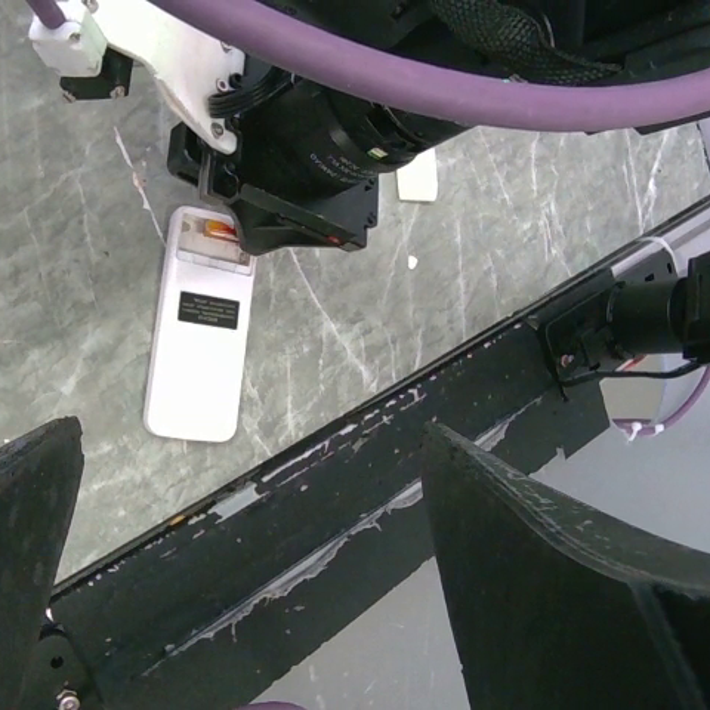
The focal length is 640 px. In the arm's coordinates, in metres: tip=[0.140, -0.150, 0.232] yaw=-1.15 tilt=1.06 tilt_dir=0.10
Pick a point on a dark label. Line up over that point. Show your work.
Dark label: at (204, 309)
Going straight down, the gripper lands at: (61, 423)
Gap right in the picture ≈ 0.073 m
Gap up in the picture ≈ 0.065 m
Picture right, in the arm's axes = (cos(yaw), sin(yaw)) = (cos(-1.15), sin(-1.15)) = (0.408, -0.913)
Picture up, in the arm's axes = (-sin(yaw), cos(yaw)) = (0.913, 0.408)
Move = gap right · picture right + gap up · picture up = 0.073 · (0.408, -0.913) + 0.065 · (0.913, 0.408) = (0.089, -0.040) m
New position = tip + move = (0.140, -0.150) + (0.089, -0.040) = (0.229, -0.190) m
Length of the move = √(0.089² + (-0.040)²) = 0.098 m
Already lined up (within 0.02 m)? 0.098 ≥ 0.02, so no
